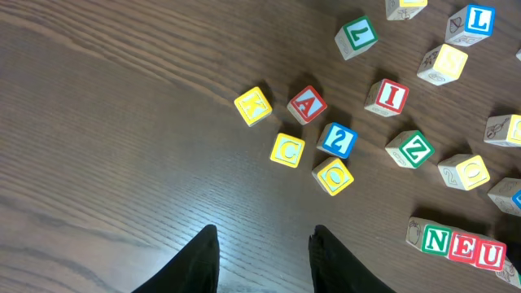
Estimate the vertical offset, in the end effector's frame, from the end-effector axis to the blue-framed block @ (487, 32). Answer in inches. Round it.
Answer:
up: 2 inches
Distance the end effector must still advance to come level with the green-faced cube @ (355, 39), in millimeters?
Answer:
approx. 227 millimeters
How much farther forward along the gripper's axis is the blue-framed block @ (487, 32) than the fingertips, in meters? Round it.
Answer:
approx. 0.23 meters
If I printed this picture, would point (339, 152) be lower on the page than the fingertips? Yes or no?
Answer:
no
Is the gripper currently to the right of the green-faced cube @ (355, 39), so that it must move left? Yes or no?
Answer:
no
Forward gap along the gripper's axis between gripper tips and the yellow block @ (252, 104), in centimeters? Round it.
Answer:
approx. 19 centimeters
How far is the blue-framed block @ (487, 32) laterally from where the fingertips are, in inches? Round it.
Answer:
right: 9 inches
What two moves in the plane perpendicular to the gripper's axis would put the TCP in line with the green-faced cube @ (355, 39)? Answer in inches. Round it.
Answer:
right: 4 inches, then up: 2 inches
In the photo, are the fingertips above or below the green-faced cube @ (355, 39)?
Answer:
below
